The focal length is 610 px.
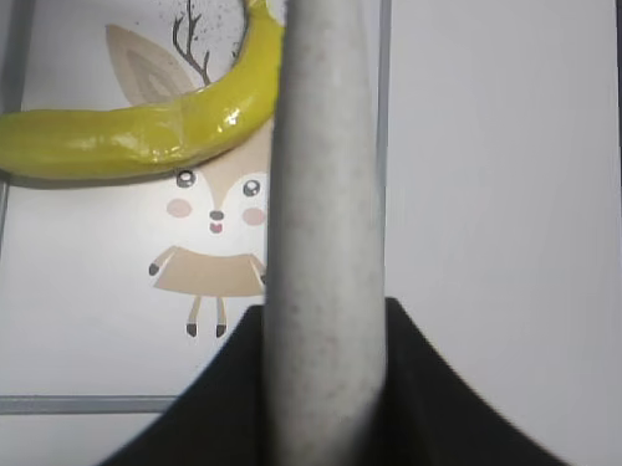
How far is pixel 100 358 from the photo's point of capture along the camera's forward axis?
0.316m

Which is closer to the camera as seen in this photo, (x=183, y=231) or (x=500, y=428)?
(x=500, y=428)

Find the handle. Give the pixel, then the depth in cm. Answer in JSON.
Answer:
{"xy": [326, 196], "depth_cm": 9.4}

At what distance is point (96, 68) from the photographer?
1.102 ft

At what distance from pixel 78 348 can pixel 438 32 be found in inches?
11.86

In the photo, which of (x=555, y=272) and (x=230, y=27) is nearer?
(x=230, y=27)

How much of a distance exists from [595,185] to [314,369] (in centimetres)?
41.3

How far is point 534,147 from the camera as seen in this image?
43.0cm

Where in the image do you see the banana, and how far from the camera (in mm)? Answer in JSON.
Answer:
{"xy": [118, 139], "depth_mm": 304}

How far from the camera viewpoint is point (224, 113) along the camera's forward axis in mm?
324

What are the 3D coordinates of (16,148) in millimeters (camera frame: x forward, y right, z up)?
(290, -136, 39)

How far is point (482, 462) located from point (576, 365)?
392 millimetres

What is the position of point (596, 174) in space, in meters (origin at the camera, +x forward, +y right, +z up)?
(0.445, 0.211, 0.043)

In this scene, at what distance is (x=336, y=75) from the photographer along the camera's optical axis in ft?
0.318

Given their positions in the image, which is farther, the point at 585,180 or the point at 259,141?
the point at 585,180

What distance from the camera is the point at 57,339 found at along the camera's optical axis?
31.1 centimetres

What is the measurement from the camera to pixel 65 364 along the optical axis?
0.310m

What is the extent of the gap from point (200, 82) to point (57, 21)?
80 millimetres

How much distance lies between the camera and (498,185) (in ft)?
1.364
